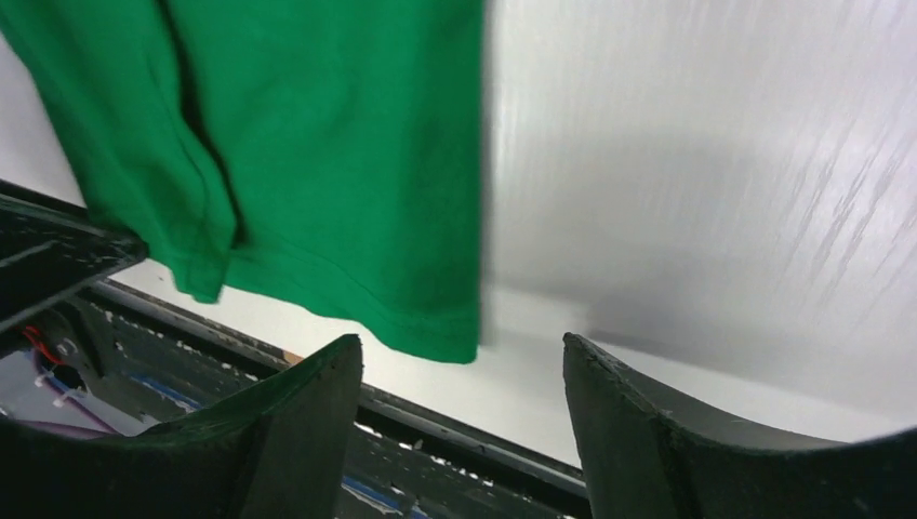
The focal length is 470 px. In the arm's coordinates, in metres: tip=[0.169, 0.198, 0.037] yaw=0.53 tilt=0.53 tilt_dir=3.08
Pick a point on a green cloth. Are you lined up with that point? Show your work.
Green cloth: pixel (439, 335)
Where the gripper would land: (491, 310)
Error right in the image: about -0.018 m
Error up in the image: about -0.014 m
Image right, in the arm's axes = (cos(yaw), sin(yaw)) = (cos(0.53), sin(0.53)) = (0.863, 0.506)
Image up, in the arm's axes = (-sin(yaw), cos(yaw)) = (-0.506, 0.863)
Move = error right * image right + error up * image up = -0.018 * (0.863, 0.506) + (-0.014) * (-0.506, 0.863) = (-0.008, -0.021) m
New position = tip + move = (0.169, 0.198) + (-0.008, -0.021) = (0.161, 0.177) m
Distance to move = sqrt((-0.008)^2 + (-0.021)^2) = 0.022 m
Lined up (within 0.02 m)? 0.022 >= 0.02, so no
